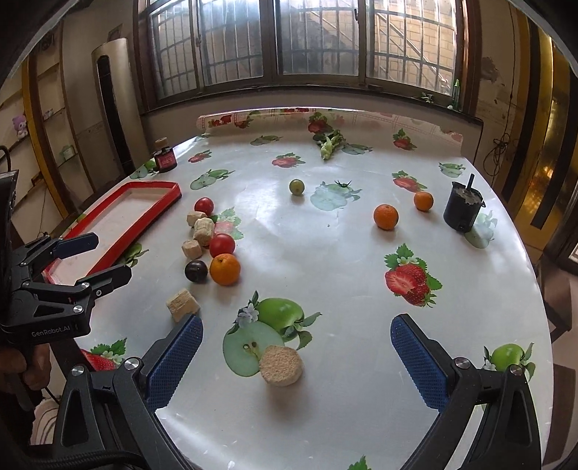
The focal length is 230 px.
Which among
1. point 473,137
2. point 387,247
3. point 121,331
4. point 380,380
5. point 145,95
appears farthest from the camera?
point 145,95

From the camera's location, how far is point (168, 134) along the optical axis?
177.1 cm

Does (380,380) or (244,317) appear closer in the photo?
(380,380)

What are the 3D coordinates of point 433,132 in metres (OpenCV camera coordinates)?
(0.438, -0.325, 0.542)

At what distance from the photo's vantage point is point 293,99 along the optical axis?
1291mm

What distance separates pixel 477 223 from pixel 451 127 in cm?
113.3

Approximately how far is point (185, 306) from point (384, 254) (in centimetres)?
24.1

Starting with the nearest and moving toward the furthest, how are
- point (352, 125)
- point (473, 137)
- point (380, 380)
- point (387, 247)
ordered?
point (380, 380)
point (387, 247)
point (352, 125)
point (473, 137)

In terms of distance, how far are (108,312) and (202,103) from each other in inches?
70.80

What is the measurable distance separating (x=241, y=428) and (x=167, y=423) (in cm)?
7.2

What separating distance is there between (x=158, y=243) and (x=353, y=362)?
312 millimetres

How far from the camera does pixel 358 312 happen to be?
0.692ft

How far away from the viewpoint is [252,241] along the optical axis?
301 millimetres

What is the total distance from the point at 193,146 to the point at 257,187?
435 mm

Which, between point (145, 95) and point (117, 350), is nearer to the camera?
point (117, 350)

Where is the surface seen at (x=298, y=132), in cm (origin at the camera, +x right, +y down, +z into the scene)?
(2.7, -32.8, 67.1)

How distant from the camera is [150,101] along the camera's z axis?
164.4 cm

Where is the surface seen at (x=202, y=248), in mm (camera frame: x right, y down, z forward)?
(-119, 18, 295)

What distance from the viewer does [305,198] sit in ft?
1.222

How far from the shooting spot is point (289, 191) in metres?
0.391

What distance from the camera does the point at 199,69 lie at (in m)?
1.405

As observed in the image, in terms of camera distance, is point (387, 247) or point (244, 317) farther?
point (387, 247)

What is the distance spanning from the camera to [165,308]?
22.4 cm
